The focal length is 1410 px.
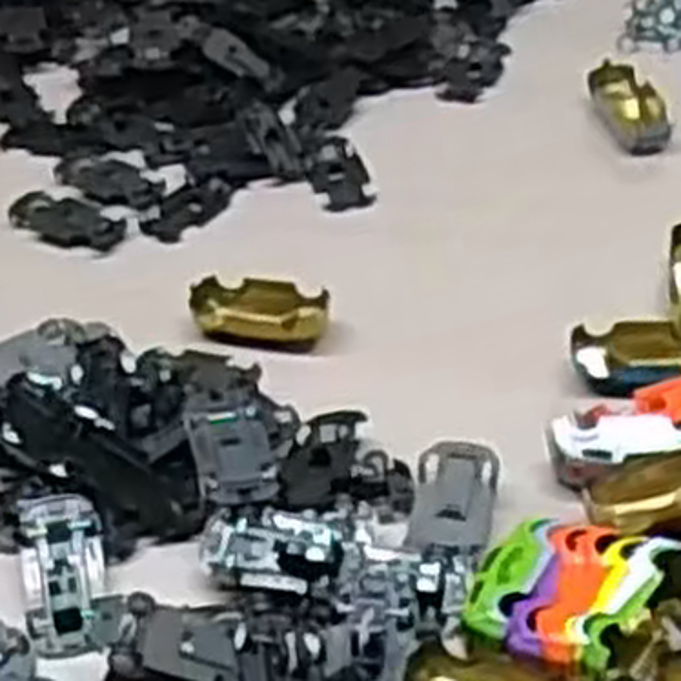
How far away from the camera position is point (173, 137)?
2.526ft

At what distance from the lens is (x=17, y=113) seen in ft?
2.619

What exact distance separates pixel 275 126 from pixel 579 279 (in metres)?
0.192

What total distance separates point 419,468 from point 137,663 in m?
0.146

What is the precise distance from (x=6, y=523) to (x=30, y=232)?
0.675ft

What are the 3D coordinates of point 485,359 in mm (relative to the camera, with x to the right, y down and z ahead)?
(63, 9, 621)

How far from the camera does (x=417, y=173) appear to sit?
738mm

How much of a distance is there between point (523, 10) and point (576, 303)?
0.278 metres

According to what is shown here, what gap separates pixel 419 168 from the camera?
74.0 centimetres

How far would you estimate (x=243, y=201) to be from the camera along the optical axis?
2.387ft

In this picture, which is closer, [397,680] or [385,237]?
[397,680]

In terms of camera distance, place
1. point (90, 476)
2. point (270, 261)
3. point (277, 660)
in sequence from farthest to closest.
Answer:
point (270, 261)
point (90, 476)
point (277, 660)

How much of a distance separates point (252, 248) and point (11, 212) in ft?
0.421

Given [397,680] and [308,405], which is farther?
[308,405]

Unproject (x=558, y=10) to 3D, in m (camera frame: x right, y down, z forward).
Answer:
(0.129, -0.196, 0.859)

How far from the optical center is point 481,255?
68.5cm

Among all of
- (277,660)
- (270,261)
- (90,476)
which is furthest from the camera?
(270,261)

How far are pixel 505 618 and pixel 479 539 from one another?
61mm

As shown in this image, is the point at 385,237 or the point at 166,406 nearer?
the point at 166,406

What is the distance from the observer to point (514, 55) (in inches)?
32.38

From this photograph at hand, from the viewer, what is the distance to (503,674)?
1.569 feet

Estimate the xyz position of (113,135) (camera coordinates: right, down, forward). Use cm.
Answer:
(-12.5, -11.2, 77.8)

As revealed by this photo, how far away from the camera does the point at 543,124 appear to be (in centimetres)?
76.6
